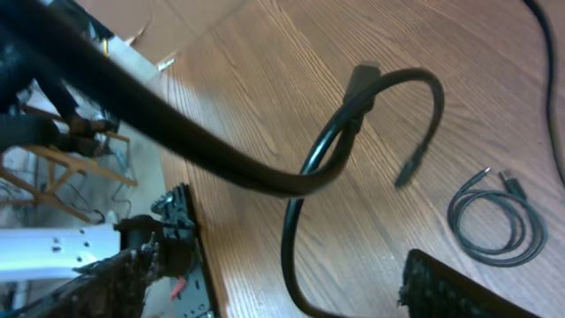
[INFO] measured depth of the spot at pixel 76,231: 353 mm
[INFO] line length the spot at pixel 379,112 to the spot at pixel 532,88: 201 mm
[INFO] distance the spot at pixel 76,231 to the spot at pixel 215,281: 231 mm
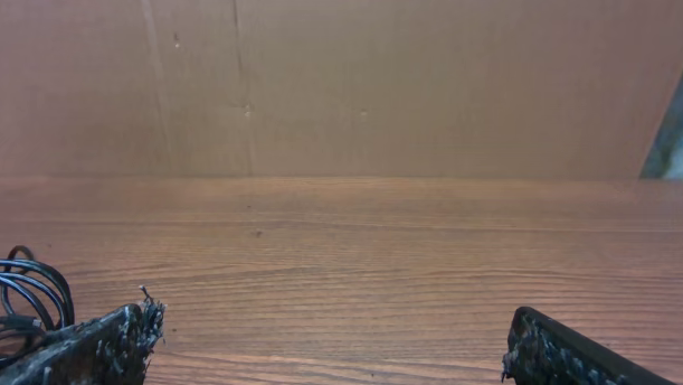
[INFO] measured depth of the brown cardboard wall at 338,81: 572 mm
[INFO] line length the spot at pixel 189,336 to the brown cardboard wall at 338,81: 415 mm
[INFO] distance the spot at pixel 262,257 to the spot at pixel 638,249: 448 mm
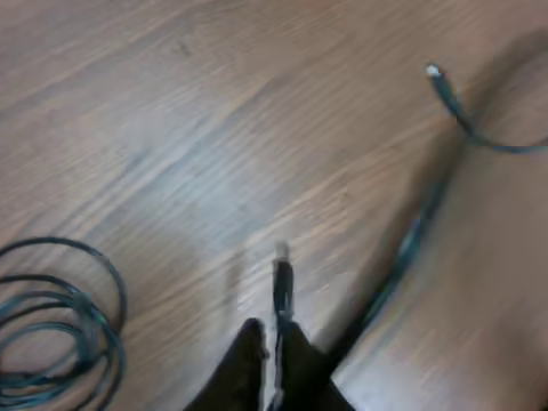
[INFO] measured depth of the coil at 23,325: 311 mm
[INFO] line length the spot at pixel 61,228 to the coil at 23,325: 86 mm
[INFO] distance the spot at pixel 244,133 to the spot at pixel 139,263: 160 mm
